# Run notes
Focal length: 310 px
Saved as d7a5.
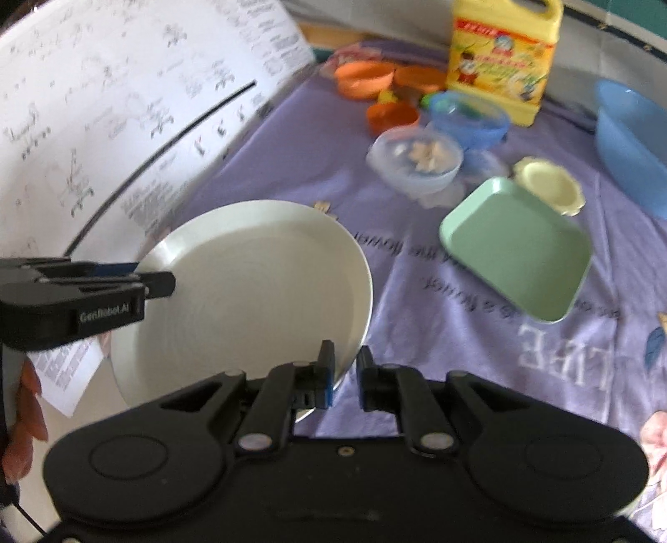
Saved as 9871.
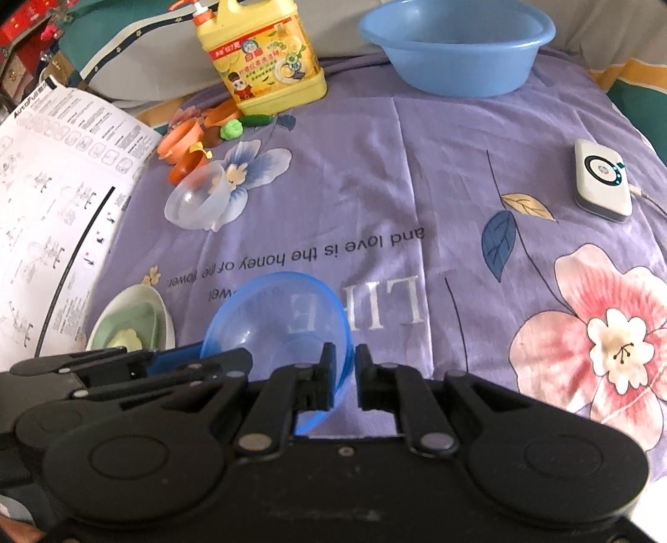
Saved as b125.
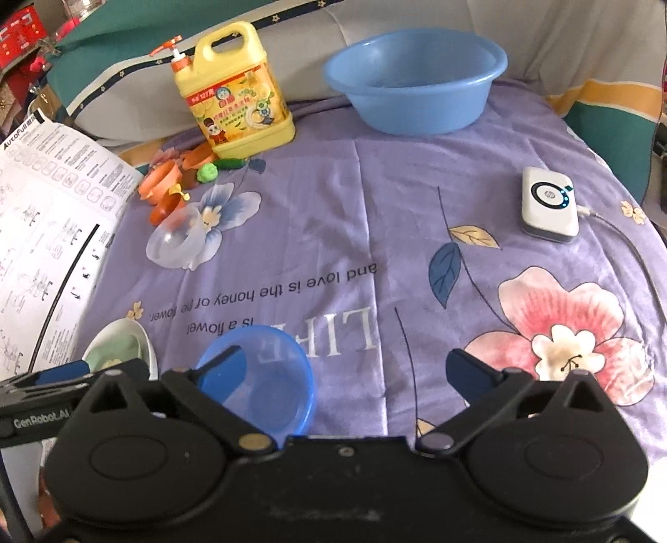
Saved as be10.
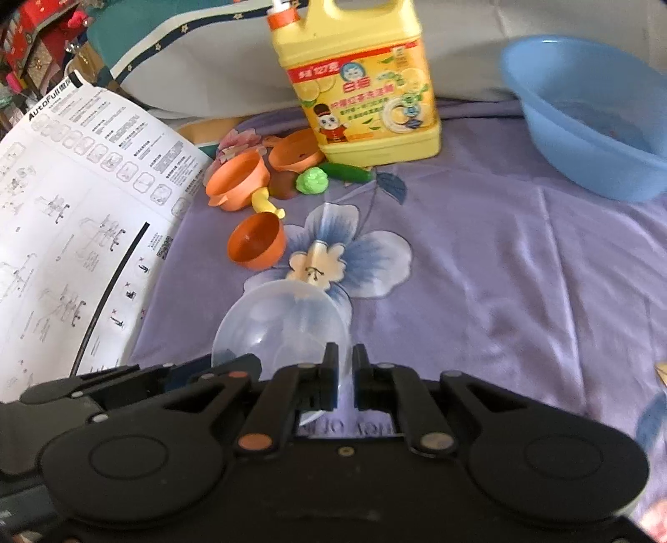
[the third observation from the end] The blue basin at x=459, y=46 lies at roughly 24 cm from the camera.
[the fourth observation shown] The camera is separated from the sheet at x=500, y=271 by 24 cm.
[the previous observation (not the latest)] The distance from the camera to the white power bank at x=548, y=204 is 25 cm.
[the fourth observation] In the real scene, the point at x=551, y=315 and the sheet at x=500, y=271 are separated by 6 cm, point to point.
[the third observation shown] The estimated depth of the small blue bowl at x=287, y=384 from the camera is 24 cm.
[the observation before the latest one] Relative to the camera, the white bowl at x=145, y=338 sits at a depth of 29 cm.
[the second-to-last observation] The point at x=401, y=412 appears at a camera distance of 21 cm.
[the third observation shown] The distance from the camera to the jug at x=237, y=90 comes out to 39 cm.
